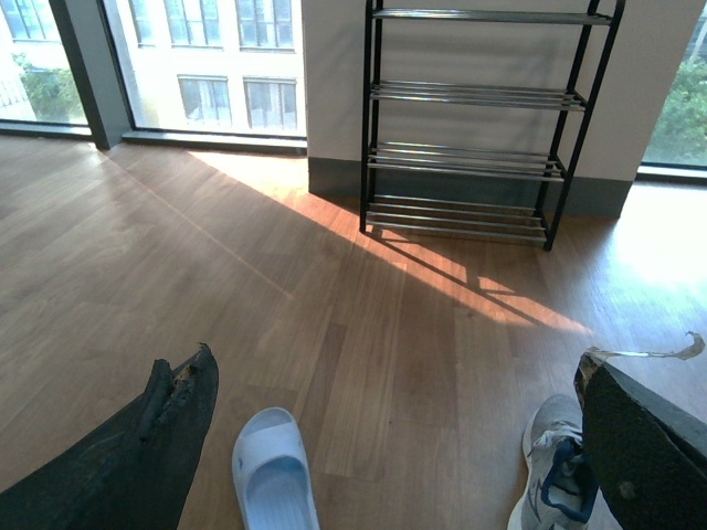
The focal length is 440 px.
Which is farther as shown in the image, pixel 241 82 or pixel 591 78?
pixel 241 82

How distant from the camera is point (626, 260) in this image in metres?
1.06

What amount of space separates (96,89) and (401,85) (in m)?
1.15

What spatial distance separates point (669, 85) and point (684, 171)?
1.324ft

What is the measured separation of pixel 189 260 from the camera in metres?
1.03

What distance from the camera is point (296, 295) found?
0.92 metres

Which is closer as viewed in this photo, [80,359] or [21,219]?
[80,359]

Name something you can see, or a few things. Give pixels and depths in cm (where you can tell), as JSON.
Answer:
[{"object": "shoe rack", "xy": [470, 123]}, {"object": "pale slide sandal", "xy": [271, 476], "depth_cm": 57.0}]

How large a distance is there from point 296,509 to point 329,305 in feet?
1.37

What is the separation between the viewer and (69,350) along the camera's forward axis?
787mm

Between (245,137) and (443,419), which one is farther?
(245,137)

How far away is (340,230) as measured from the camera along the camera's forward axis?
1.16 m

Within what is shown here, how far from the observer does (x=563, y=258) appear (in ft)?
3.48

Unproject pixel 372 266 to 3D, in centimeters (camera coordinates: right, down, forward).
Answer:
(4.4, -1.0, 101.6)

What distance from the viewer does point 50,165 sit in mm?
1516

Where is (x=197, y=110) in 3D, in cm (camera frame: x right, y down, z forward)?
(-63.0, -64.5, 176.9)

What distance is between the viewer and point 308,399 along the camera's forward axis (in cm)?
71.3

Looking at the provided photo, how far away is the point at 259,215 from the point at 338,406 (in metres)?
0.68
